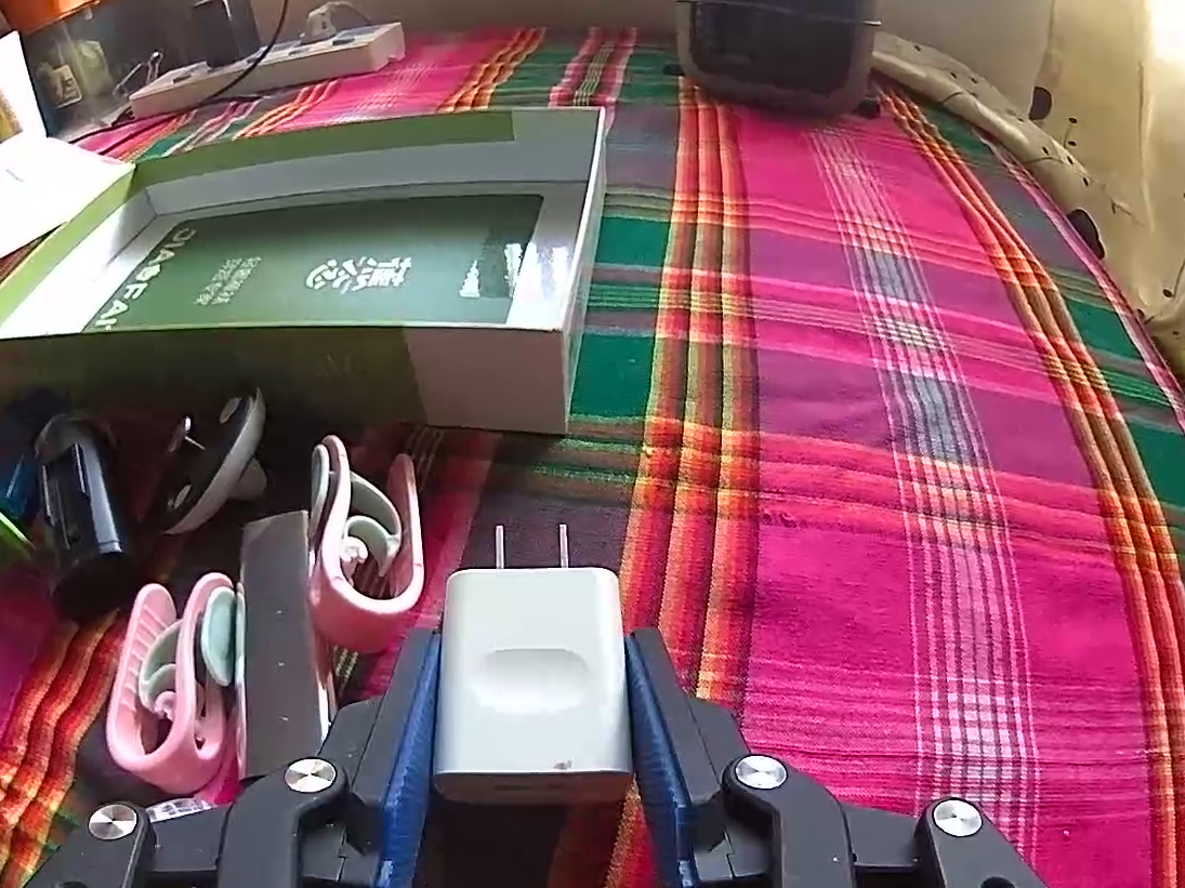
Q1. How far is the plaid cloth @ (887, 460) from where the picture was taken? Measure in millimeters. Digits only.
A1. 160

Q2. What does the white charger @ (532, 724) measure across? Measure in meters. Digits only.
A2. 0.031

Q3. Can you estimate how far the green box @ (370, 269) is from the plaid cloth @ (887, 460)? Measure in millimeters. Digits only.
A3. 185

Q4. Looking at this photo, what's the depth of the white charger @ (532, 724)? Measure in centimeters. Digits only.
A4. 10.3

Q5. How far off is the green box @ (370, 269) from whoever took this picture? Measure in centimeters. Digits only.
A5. 23.3

